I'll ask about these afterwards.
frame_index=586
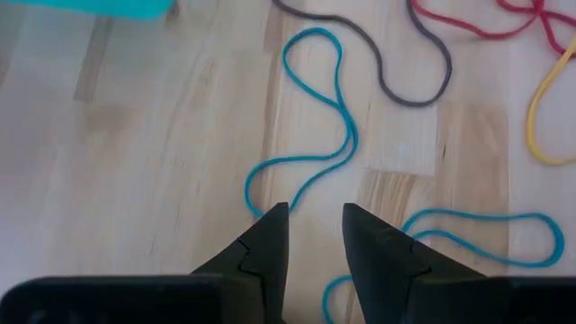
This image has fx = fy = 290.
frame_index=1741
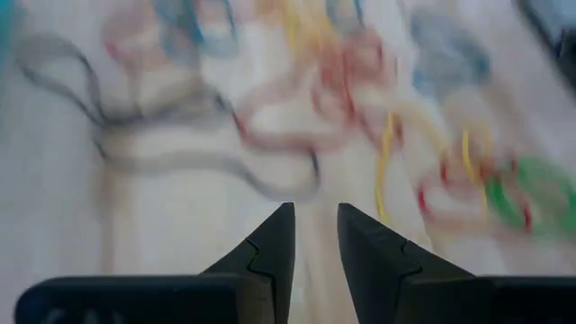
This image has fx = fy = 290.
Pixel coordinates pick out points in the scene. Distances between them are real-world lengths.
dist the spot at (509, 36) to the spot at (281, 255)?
Roughly 33.0 cm
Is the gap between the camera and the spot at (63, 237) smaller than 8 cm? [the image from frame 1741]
No
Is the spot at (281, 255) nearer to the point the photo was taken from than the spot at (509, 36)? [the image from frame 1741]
Yes
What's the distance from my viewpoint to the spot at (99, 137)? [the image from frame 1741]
Roughly 17.8 cm
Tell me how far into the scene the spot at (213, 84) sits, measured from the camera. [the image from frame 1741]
Roughly 20.5 cm
